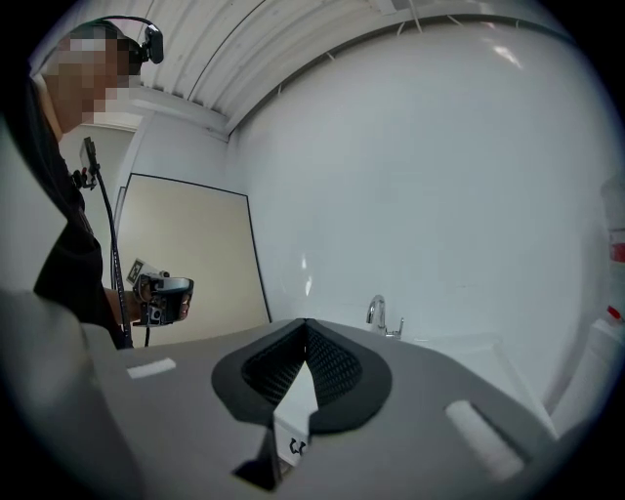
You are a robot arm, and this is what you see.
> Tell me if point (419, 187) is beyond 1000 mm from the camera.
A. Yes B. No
B
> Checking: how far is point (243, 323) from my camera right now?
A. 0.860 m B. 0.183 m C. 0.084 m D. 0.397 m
A
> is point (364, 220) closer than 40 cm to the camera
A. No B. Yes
A
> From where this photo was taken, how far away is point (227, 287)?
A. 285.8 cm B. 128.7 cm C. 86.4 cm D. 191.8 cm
C
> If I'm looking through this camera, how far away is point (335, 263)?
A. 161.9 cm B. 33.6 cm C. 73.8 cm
C
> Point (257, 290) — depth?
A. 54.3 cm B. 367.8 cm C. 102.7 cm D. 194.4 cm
C
